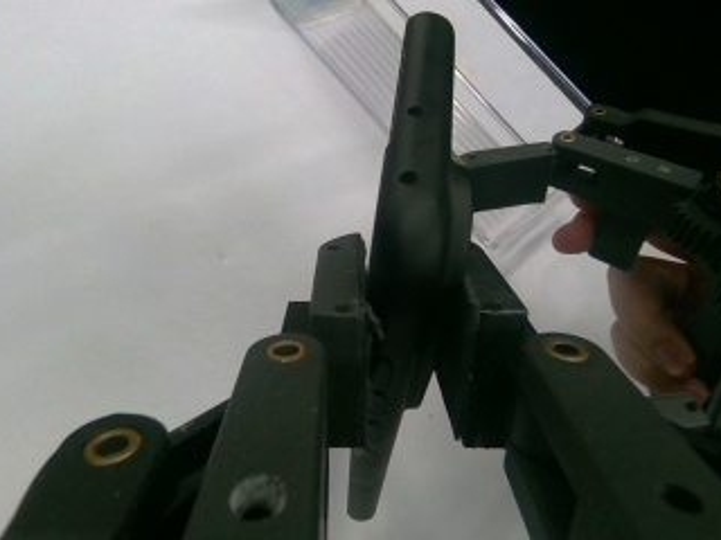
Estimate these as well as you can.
Camera-to-pixel (645, 230) range in millimetres? Just the number.
Answer: 181
Camera-to-pixel (341, 478) range in millimetres? Just the number.
Answer: 226
Camera-to-pixel (465, 482) range in millimetres? Just the number.
Answer: 255
Camera-to-pixel (717, 277) range in millimetres? Just the number.
Answer: 161
Camera-to-pixel (555, 95) range in millimetres? Just the number.
Answer: 468
Camera-to-pixel (136, 403) range in millimetres? Just the number.
Answer: 204
If you stretched a string from pixel (717, 277) straight to pixel (136, 403), how long would it be in millimetres? Just the number.
Answer: 223
From where this photo was taken, how far away is pixel (25, 104) in millimetres? Just the number.
Answer: 240
